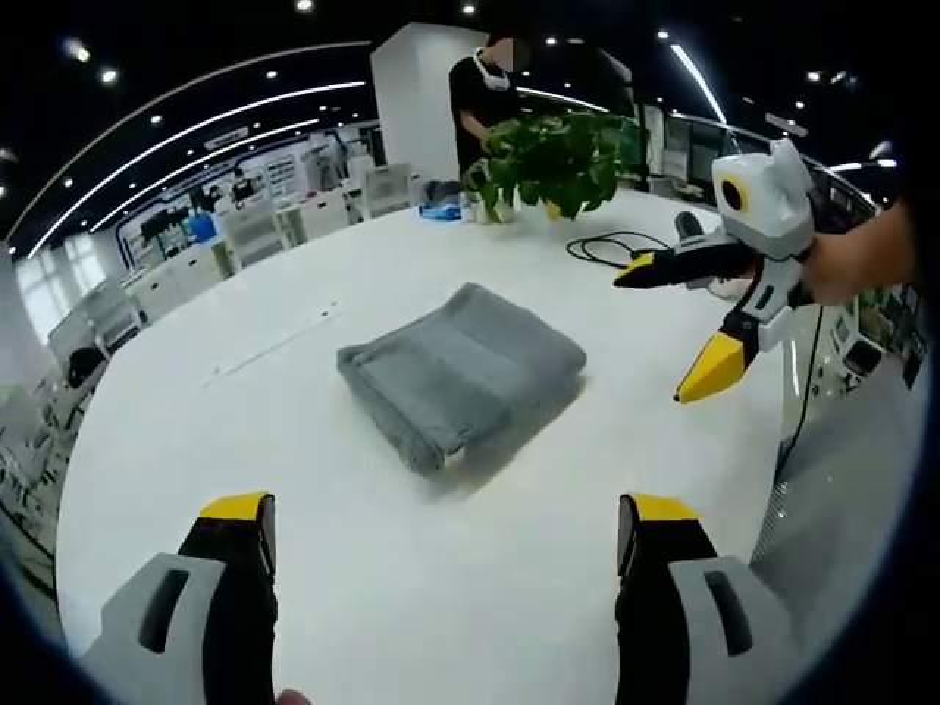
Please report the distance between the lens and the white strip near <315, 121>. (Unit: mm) Roughly 3985 mm.
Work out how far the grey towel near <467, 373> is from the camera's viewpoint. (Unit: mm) 266 mm, roughly.
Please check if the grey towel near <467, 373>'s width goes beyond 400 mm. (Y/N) N
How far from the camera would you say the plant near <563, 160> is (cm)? Approximately 53.1 cm.
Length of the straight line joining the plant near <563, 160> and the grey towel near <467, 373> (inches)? It's about 21.3 in.
